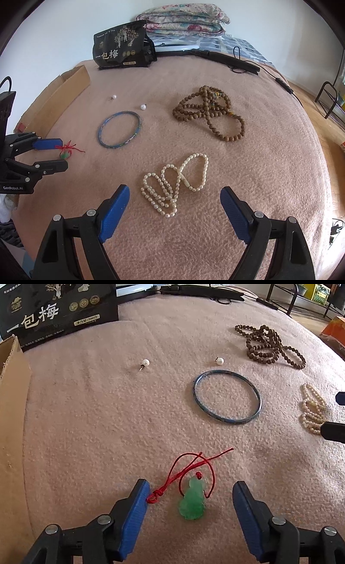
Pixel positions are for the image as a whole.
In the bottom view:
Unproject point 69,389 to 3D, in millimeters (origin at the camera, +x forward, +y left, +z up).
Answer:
(183, 114, 40)

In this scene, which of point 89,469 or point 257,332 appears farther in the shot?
point 257,332

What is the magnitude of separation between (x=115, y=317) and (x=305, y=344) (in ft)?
1.21

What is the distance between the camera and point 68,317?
0.811 feet

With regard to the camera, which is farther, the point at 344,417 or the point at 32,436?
the point at 344,417

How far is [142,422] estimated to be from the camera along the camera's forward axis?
157mm

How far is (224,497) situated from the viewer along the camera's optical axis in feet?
0.40

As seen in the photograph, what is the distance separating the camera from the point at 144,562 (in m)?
0.10

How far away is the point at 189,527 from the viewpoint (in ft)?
0.36

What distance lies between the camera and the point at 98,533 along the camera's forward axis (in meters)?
0.06

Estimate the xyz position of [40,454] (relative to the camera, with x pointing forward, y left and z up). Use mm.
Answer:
(138, 122, -25)

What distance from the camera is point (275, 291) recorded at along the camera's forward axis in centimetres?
149.5

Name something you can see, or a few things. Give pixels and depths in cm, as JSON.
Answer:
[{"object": "pink fuzzy blanket", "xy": [128, 415], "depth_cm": 16.1}]

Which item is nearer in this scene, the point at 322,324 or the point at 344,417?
the point at 344,417

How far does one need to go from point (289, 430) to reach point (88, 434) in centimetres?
18.7

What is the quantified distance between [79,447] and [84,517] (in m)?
0.06

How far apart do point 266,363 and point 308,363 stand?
0.322 ft

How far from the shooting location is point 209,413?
16.2 cm
